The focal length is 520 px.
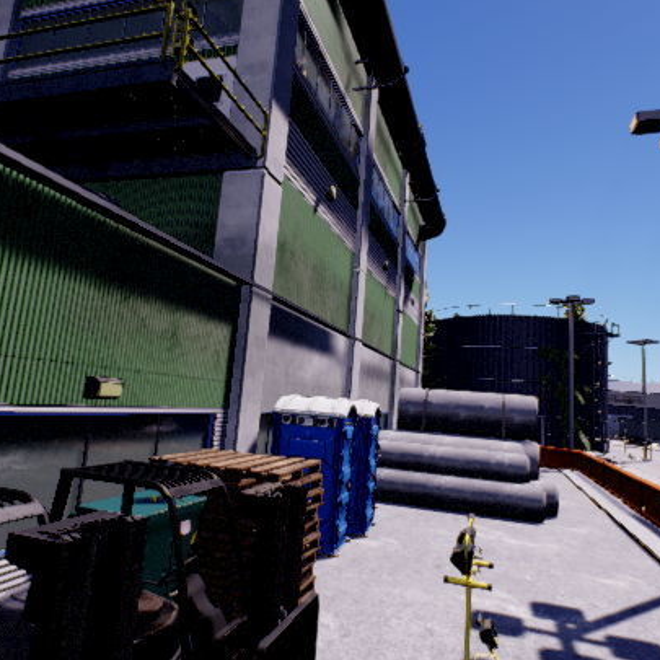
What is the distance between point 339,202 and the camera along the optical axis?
16488 mm

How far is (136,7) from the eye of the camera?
12.9 m

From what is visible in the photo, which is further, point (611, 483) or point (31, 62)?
point (611, 483)

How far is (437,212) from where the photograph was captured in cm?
2848

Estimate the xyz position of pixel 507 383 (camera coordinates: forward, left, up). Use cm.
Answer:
(4901, -1664, -493)

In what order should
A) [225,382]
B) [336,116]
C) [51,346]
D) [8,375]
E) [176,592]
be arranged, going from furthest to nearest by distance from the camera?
[336,116] > [225,382] > [51,346] > [8,375] > [176,592]

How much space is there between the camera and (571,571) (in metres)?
10.5

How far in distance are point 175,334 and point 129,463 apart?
351cm

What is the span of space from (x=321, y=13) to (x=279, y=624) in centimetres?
1518

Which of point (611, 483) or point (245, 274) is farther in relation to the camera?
point (611, 483)

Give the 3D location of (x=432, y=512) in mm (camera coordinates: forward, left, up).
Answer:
(15189, -2955, -5205)

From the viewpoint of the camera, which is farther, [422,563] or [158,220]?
[158,220]

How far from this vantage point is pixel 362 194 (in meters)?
18.6

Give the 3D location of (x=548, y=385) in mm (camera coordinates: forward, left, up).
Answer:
(48327, -20156, -5015)

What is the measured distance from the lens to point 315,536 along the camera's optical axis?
8.14 meters

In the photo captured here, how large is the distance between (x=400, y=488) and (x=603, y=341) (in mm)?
44060

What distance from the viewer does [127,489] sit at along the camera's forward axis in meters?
5.10

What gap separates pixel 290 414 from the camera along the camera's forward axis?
35.3 feet

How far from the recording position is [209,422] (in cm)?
964

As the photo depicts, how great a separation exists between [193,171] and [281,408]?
540 centimetres

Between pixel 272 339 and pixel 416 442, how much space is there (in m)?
9.00

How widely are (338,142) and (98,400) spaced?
11985 mm

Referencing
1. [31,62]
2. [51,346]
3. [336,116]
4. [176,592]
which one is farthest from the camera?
[336,116]
